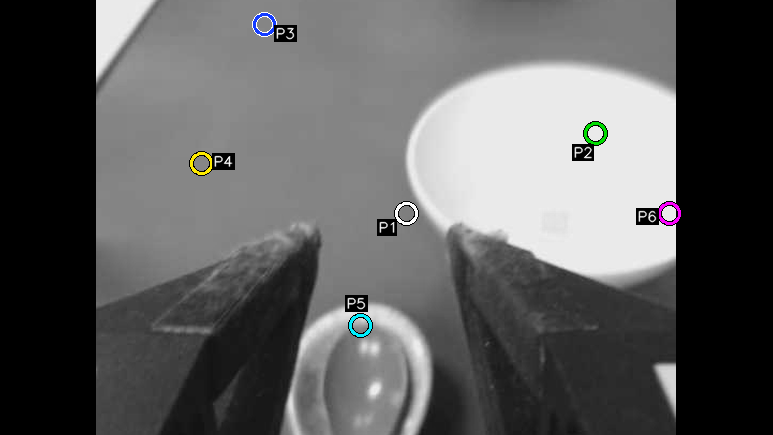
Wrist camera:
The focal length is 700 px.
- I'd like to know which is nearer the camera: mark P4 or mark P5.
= mark P5
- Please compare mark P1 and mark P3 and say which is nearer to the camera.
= mark P1
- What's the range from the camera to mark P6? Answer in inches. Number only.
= 13.9
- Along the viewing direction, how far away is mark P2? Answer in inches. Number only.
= 16.0
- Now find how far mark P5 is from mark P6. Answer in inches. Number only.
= 6.6
